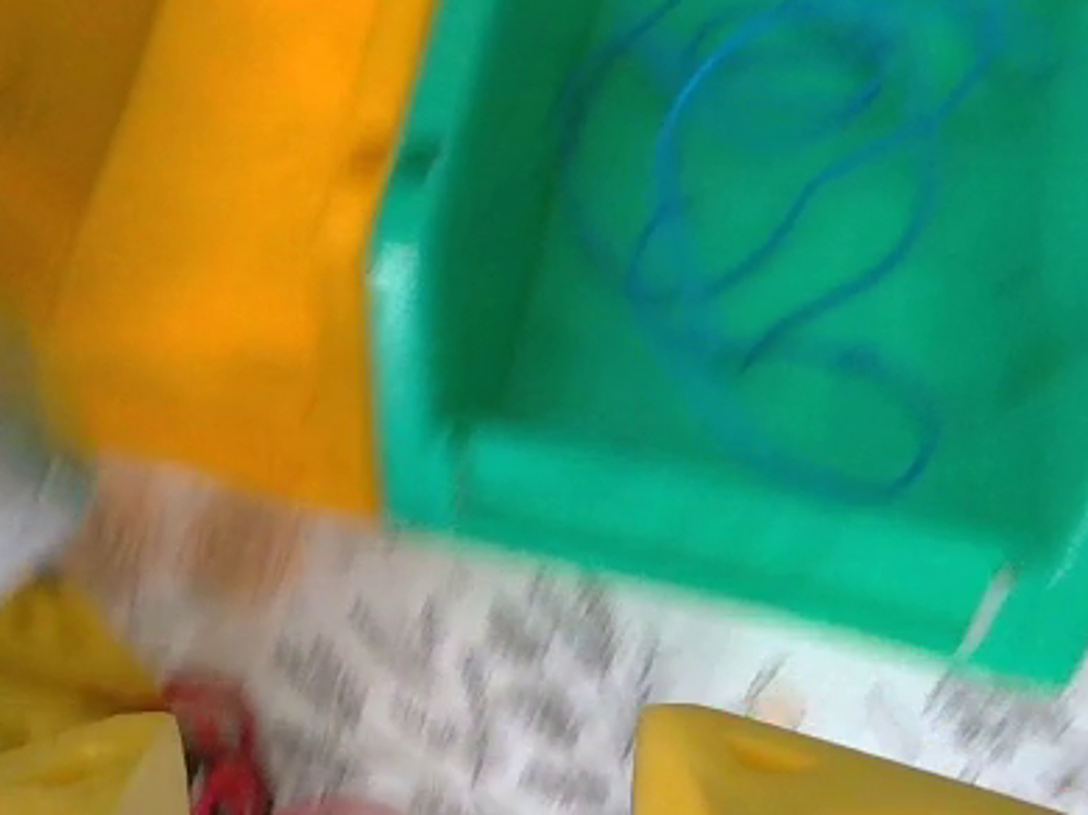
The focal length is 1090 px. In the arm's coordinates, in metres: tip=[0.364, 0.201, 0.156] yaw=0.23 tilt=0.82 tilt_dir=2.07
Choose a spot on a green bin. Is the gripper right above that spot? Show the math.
Green bin: at (696, 514)
Spot straight below the gripper: (595, 741)
Gap right in the image ~ 0.025 m
Gap up in the image ~ 0.037 m
Image right, in the arm's axes = (cos(yaw), sin(yaw)) = (cos(0.23), sin(0.23)) = (0.974, 0.228)
Image up, in the arm's axes = (-sin(yaw), cos(yaw)) = (-0.228, 0.974)
Move = gap right * image right + gap up * image up = 0.025 * (0.974, 0.228) + 0.037 * (-0.228, 0.974) = (0.016, 0.042) m
Goal = tip + move = (0.364, 0.201) + (0.016, 0.042) = (0.380, 0.243) m
Distance to move = sqrt(0.016**2 + 0.042**2) = 0.045 m
Lined up (within 0.02 m)? 0.045 >= 0.02, so no
